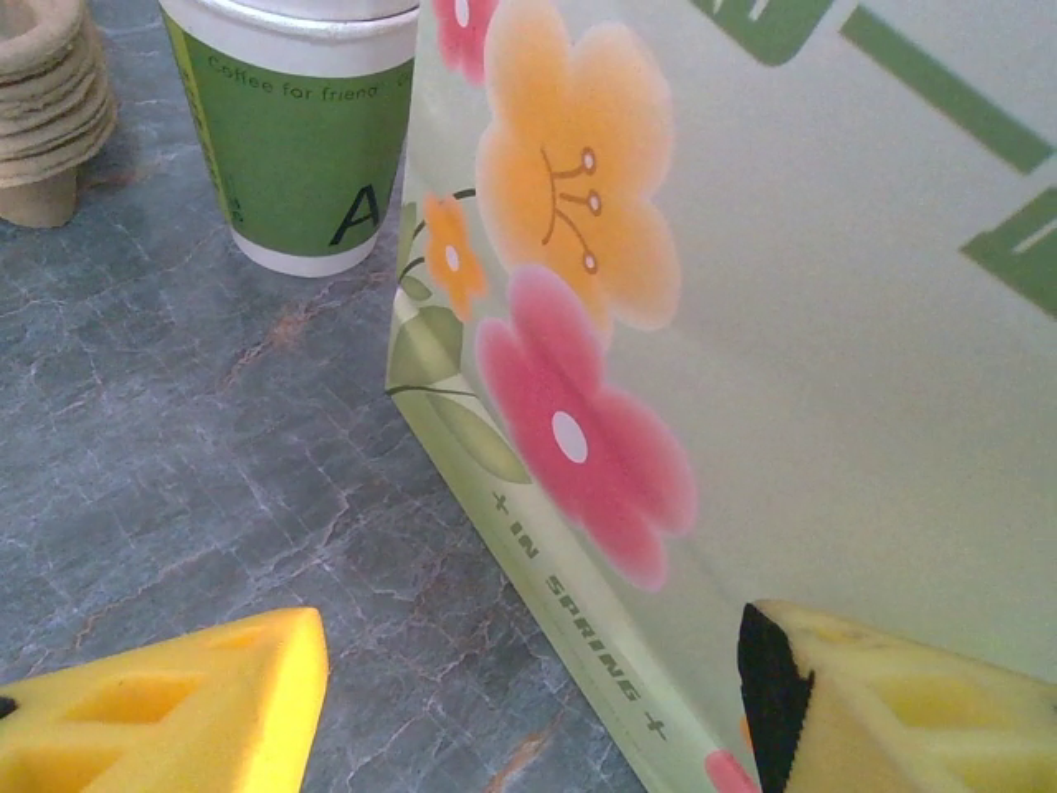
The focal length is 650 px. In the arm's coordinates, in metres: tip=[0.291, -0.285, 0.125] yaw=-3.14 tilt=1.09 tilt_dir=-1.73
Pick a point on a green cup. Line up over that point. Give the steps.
Green cup: pixel (306, 157)
Going straight down, the gripper lands at: (416, 744)
Error right in the image ≈ -0.061 m
Error up in the image ≈ 0.156 m
Image right, in the arm's axes = (cos(yaw), sin(yaw)) = (cos(-3.14), sin(-3.14)) = (-1.000, -0.002)
Image up, in the arm's axes = (-sin(yaw), cos(yaw)) = (0.002, -1.000)
Move = error right * image right + error up * image up = -0.061 * (-1.000, -0.002) + 0.156 * (0.002, -1.000) = (0.061, -0.156) m
Goal = tip + move = (0.291, -0.285) + (0.061, -0.156) = (0.352, -0.441) m
Distance to move = sqrt(0.061^2 + (-0.156)^2) = 0.168 m
Already lined up (within 0.02 m)? 0.168 >= 0.02, so no
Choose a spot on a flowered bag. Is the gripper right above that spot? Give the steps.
Flowered bag: pixel (826, 331)
Going straight down, the gripper lands at: (416, 744)
Error right in the image ≈ 0.027 m
Error up in the image ≈ 0.029 m
Image right, in the arm's axes = (cos(yaw), sin(yaw)) = (cos(-3.14), sin(-3.14)) = (-1.000, -0.002)
Image up, in the arm's axes = (-sin(yaw), cos(yaw)) = (0.002, -1.000)
Move = error right * image right + error up * image up = 0.027 * (-1.000, -0.002) + 0.029 * (0.002, -1.000) = (-0.027, -0.029) m
Goal = tip + move = (0.291, -0.285) + (-0.027, -0.029) = (0.264, -0.314) m
Distance to move = sqrt((-0.027)^2 + (-0.029)^2) = 0.040 m
Lined up (within 0.02 m)? 0.040 >= 0.02, so no
